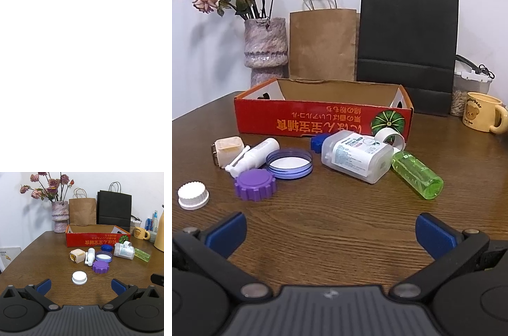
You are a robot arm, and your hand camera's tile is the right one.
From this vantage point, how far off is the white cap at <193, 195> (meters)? About 0.28 meters
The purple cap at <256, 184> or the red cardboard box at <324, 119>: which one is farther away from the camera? The red cardboard box
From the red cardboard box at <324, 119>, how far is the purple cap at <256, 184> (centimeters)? About 20 centimeters
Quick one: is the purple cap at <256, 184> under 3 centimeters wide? No
